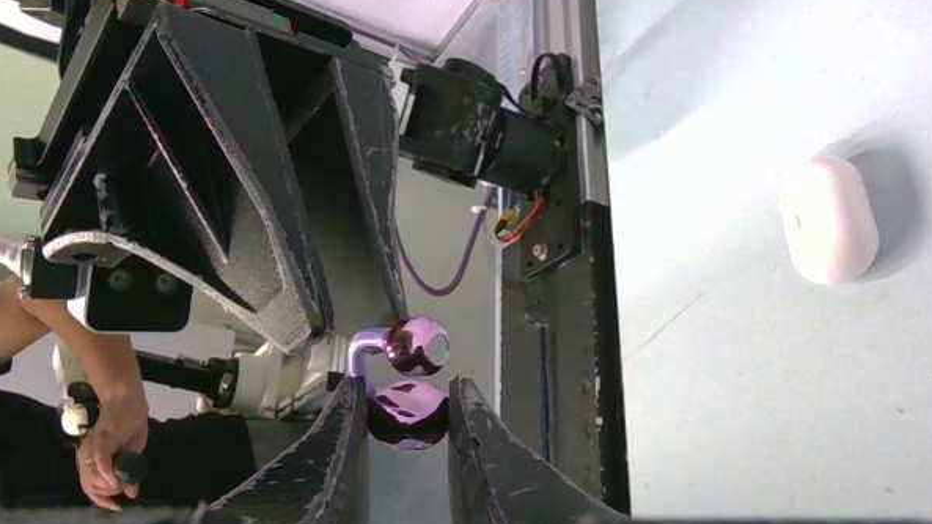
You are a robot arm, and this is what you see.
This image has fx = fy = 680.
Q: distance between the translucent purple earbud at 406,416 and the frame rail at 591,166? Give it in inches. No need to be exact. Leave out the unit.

18

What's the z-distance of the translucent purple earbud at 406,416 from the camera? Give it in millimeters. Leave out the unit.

122

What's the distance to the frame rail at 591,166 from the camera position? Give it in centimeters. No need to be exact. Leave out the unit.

54

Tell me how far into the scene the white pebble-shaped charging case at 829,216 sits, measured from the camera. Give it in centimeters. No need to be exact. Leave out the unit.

32

